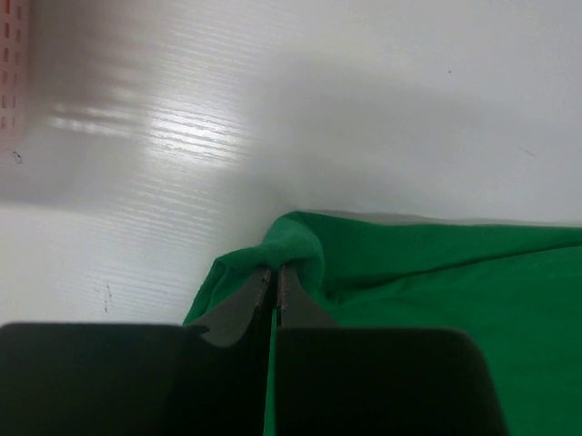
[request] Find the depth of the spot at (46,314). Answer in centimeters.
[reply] 24
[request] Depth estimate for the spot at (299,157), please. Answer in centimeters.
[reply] 22
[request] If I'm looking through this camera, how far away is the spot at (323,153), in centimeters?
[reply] 22
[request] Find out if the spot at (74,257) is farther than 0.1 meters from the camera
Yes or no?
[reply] Yes
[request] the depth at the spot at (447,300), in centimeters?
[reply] 26
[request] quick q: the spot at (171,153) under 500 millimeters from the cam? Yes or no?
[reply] Yes
